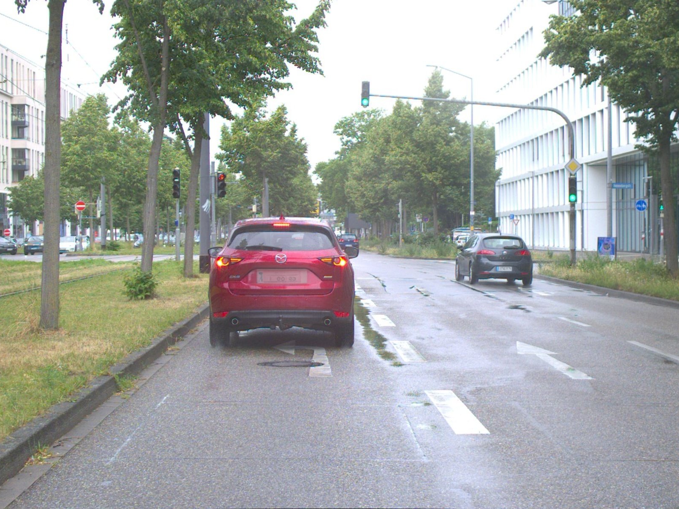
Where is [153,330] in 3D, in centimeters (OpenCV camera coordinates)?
(-236, 96, 1844)

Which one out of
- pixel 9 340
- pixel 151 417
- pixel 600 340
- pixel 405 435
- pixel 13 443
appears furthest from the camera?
pixel 600 340

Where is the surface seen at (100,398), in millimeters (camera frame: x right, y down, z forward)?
(-1943, 1160, 11800)

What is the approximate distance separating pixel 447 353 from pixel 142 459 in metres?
8.66

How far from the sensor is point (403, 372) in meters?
15.4

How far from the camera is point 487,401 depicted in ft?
42.1

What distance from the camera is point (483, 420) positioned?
11.6 meters

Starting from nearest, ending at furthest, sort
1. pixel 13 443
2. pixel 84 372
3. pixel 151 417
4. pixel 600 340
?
pixel 13 443, pixel 151 417, pixel 84 372, pixel 600 340

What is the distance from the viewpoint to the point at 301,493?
8346 mm

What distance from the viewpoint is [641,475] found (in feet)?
29.5

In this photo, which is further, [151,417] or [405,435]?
[151,417]

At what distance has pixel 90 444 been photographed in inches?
398

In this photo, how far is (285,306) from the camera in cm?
1733

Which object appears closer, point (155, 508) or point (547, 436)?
point (155, 508)

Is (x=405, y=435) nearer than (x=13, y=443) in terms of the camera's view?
No

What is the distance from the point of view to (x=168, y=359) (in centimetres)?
1669

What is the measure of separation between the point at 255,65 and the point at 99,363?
76.6 feet

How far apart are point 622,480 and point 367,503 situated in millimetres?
1757

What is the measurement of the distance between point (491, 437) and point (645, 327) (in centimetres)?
1245

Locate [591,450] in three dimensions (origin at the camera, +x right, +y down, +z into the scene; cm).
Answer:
(173, 134, 1001)

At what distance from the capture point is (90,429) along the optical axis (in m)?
10.8

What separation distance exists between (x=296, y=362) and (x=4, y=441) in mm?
7558

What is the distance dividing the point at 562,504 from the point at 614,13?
97.0ft
